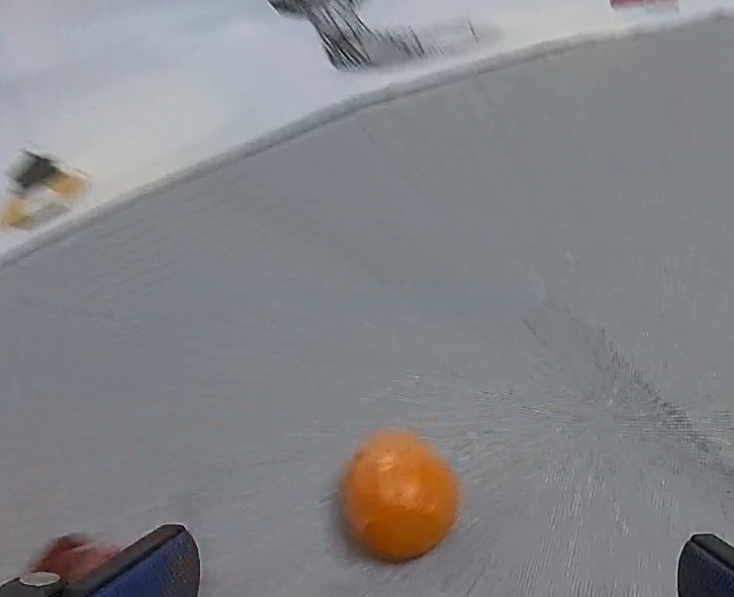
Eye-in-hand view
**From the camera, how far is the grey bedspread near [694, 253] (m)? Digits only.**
0.287

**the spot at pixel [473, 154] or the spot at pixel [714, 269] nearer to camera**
spot at pixel [714, 269]

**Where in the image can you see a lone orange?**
[400, 508]

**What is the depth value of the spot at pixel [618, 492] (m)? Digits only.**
0.206

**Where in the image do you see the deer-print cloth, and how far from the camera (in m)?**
not in view

